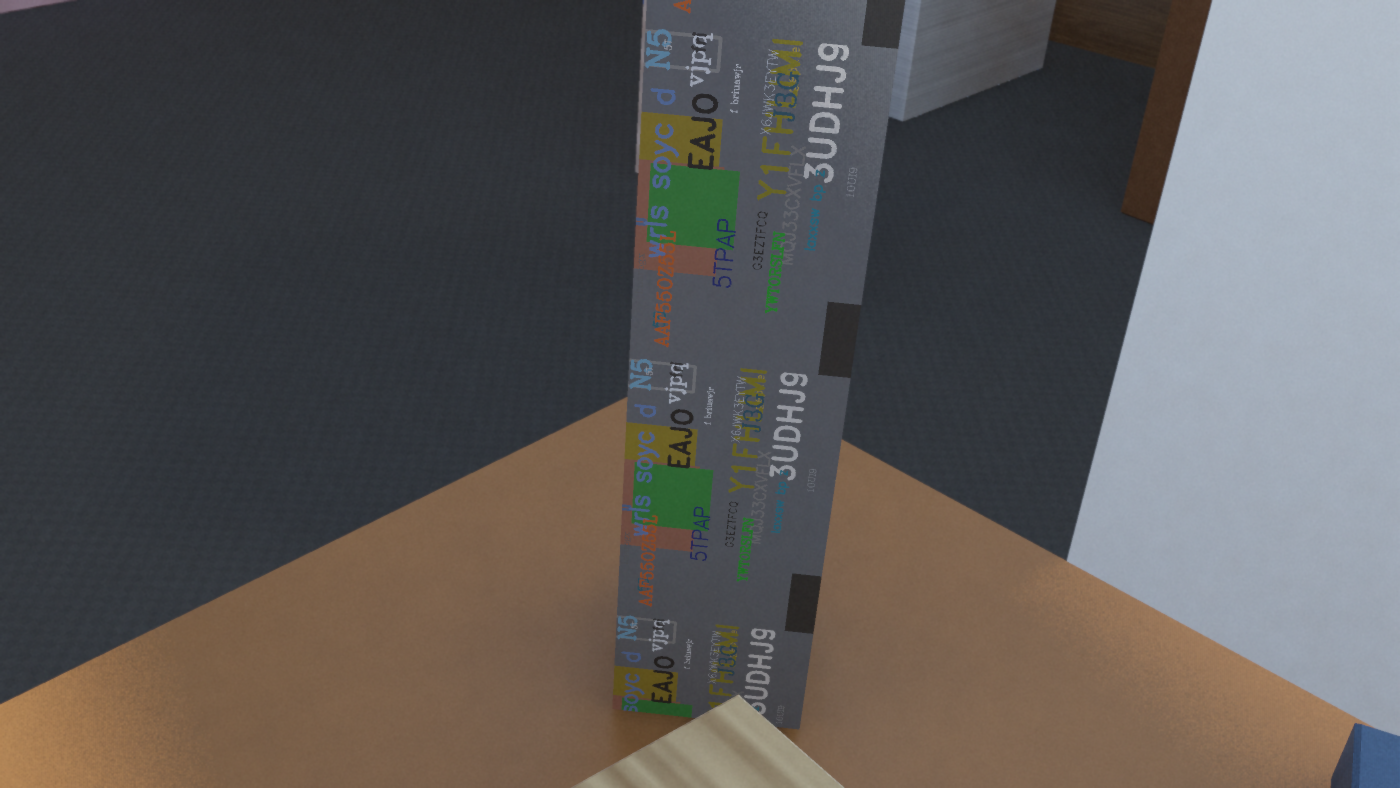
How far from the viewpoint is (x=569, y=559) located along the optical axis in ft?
1.138

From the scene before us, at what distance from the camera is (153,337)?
1806mm

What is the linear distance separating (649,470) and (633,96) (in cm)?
242.9

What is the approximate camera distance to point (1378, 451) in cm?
64.8

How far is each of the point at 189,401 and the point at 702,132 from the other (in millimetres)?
1576

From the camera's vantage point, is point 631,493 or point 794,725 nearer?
point 631,493

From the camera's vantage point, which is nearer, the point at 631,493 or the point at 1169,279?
the point at 631,493

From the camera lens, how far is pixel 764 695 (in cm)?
29.9

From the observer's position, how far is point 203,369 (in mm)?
1751

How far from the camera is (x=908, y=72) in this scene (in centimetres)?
256.1

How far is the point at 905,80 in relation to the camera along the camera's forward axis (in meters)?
2.572

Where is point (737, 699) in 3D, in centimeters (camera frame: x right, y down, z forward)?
(0.6, 5.0, 23.6)

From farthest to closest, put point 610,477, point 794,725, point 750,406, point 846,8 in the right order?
point 610,477, point 794,725, point 750,406, point 846,8

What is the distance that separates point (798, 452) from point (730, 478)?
0.047 feet

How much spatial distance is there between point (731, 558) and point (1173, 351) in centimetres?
48.1

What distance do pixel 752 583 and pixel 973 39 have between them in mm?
2537

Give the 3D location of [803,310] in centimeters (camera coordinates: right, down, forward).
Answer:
(1.8, -1.5, 25.0)

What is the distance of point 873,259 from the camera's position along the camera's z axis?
2.131 m

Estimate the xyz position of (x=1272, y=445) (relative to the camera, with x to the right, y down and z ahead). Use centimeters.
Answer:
(27.2, 2.5, 68.4)

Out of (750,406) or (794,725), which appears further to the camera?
(794,725)

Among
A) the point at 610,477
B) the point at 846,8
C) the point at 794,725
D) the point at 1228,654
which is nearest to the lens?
the point at 846,8

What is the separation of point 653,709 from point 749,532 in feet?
0.170

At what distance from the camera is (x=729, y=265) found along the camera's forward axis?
24.7 cm
